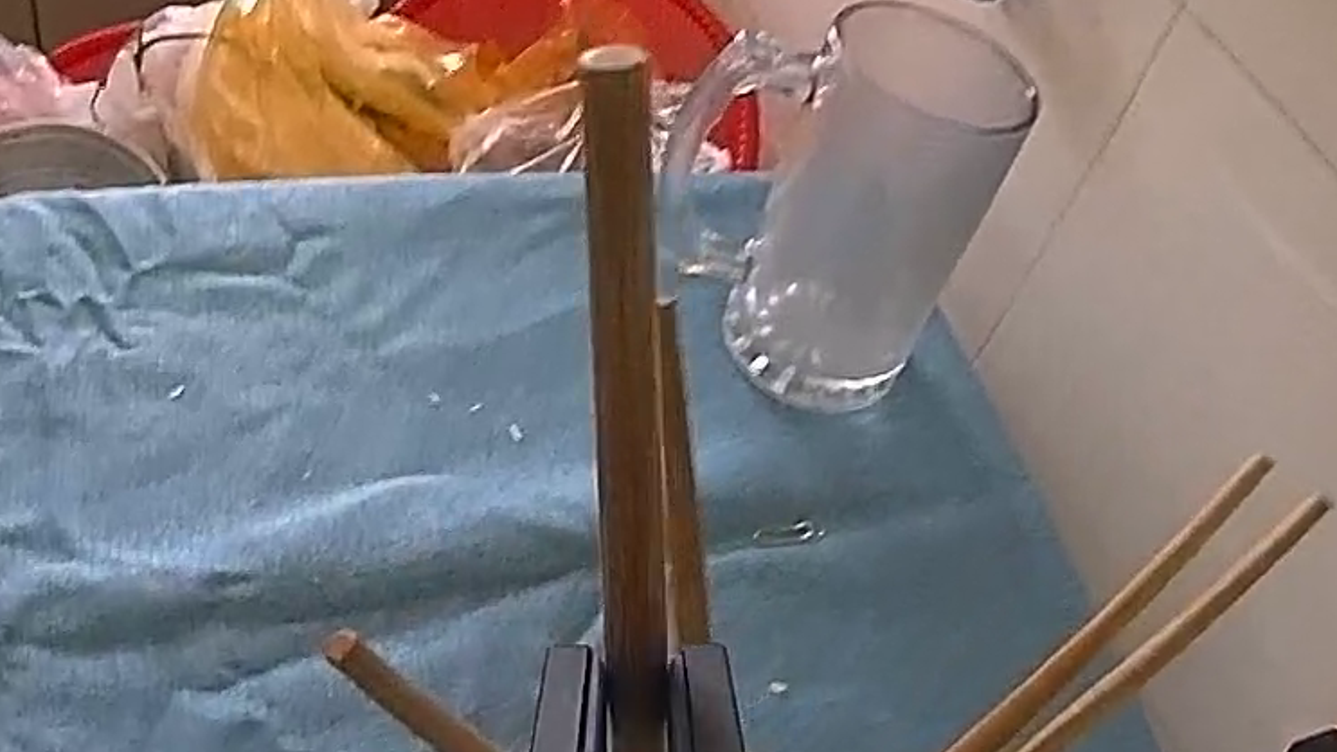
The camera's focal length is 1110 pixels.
**Question:** For a person standing where the camera is and facing the same way, which hand, right or left, is farther from the wooden chopstick at (1190, 538)?
[A] left
[B] right
**Answer:** [A]

**Question:** If the camera were level and pointing due north, would the cup at (891, 107) be toward the east or west?
[A] east
[B] west
**Answer:** [A]

**Question:** Would a rightward swipe starting at the wooden chopstick at (1190, 538), as seen by the camera, head toward the cup at (891, 107)?
[A] yes
[B] no
**Answer:** [B]

**Question:** If a printer prints this photo starting from its bottom edge, which of the cup at (891, 107) or the wooden chopstick at (1190, 538) gets printed first?
[A] the cup
[B] the wooden chopstick
**Answer:** [B]

**Question:** If you convert top-origin pixel y to y-up coordinates using y' = height - y, which has the larger y', the wooden chopstick at (1190, 538) or the cup at (891, 107)?
[A] the cup
[B] the wooden chopstick
**Answer:** [A]

